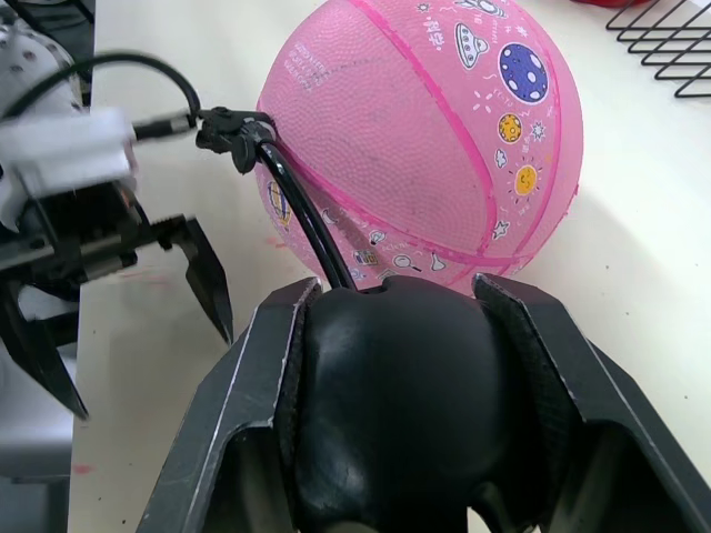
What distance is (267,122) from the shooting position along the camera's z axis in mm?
188

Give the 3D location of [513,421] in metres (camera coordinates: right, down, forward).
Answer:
(0.024, 0.023, 0.064)

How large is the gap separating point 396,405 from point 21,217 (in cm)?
19.1

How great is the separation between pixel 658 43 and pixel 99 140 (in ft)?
2.054

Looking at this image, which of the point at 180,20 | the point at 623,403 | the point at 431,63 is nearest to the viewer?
the point at 623,403

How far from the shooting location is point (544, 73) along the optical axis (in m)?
0.187

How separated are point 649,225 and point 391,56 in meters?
0.277

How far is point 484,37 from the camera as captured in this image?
17.7 cm

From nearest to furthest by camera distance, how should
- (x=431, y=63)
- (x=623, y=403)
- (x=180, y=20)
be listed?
(x=623, y=403)
(x=431, y=63)
(x=180, y=20)

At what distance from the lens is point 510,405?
6.5 cm

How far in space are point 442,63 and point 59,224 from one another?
17.4cm

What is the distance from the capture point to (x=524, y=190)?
7.71 inches

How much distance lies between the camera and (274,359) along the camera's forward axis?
0.215 feet

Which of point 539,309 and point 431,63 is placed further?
point 431,63

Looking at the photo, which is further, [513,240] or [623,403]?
[513,240]

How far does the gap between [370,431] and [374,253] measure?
0.458 feet

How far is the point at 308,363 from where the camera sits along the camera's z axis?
70mm

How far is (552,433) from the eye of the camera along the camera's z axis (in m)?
0.061

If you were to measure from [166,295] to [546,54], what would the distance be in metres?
0.253

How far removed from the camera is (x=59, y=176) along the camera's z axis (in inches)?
6.76

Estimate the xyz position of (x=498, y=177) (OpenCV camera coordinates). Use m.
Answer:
(0.062, -0.037, 0.187)

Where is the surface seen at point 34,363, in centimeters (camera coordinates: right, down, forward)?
(-14.9, 4.7, 20.0)

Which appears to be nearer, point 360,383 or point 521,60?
point 360,383
